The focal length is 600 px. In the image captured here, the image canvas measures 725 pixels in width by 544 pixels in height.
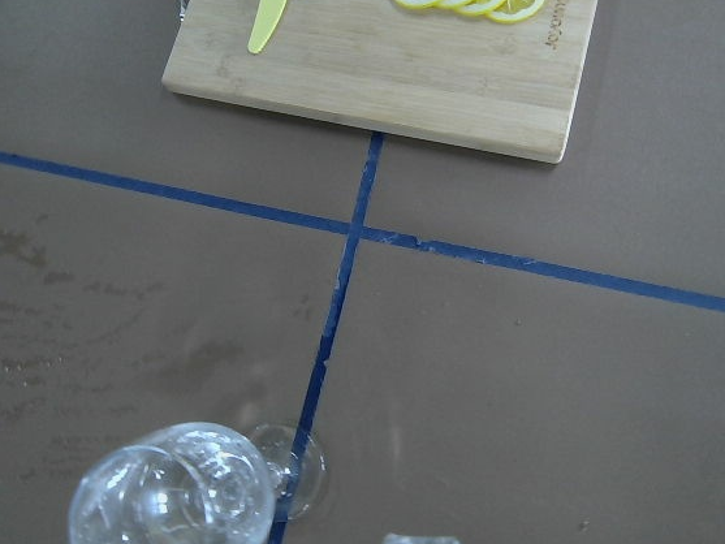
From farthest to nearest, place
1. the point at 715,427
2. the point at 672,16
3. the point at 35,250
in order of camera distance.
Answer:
the point at 35,250
the point at 672,16
the point at 715,427

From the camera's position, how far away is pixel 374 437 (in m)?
0.431

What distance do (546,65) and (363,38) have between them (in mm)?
144

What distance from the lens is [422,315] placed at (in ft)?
1.459

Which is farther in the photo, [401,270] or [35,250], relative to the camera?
[35,250]

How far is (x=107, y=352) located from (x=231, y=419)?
11.5cm

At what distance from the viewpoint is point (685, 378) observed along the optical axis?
40.9 cm

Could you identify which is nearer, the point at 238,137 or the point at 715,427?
the point at 715,427

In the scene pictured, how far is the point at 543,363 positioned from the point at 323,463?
0.172 metres

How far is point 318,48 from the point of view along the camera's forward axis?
0.486m

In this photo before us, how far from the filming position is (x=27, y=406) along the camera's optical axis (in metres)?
0.474

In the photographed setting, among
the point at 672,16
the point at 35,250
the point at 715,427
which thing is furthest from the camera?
the point at 35,250

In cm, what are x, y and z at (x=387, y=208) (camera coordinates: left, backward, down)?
(-1.9, -46.7, -4.9)

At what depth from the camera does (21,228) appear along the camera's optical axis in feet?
1.675

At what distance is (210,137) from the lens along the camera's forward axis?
1.651ft

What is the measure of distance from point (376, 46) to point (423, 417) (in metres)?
0.290

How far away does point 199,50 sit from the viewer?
1.648ft

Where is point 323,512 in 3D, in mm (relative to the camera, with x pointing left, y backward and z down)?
(27, -424, 169)

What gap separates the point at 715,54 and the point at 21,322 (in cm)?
58.5

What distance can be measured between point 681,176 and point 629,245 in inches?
2.58

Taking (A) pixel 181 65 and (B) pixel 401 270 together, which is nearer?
(B) pixel 401 270

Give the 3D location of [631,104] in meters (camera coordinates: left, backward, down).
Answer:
(-0.205, -0.455, -0.128)

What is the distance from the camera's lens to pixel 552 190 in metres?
0.450
